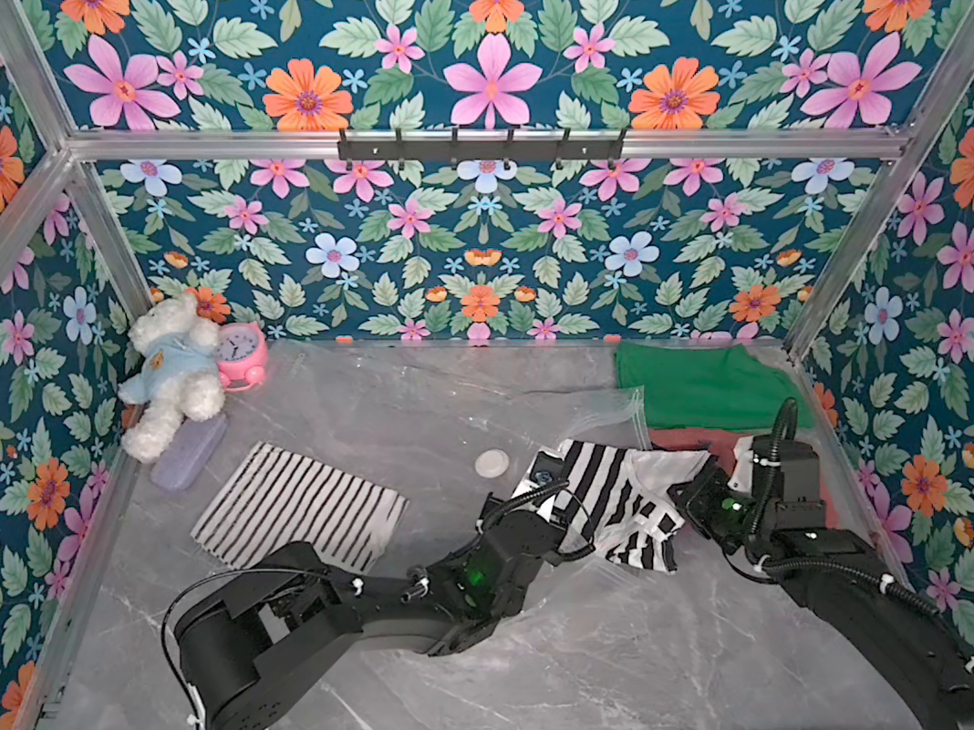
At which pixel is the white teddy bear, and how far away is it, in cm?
(177, 377), 107.6 cm
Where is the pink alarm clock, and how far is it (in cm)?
(240, 349), 118.9 cm
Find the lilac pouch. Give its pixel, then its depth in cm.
(197, 441), 104.7 cm
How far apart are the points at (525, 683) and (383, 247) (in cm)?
70.1
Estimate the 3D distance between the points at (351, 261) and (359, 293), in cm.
7.5
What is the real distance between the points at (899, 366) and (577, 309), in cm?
50.2
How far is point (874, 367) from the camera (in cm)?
105.9
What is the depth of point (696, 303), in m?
1.203
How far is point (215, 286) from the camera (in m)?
1.167
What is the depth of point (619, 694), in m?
0.844
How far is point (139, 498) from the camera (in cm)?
102.7
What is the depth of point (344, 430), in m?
1.113
